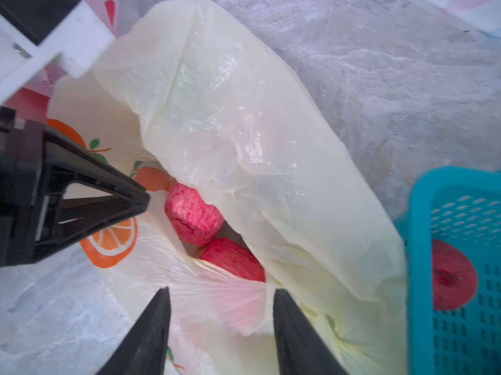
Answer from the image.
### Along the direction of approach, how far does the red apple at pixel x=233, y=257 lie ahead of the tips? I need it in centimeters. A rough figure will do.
10 centimeters.

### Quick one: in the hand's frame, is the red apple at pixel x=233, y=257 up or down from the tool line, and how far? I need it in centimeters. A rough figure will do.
Down 7 centimeters.

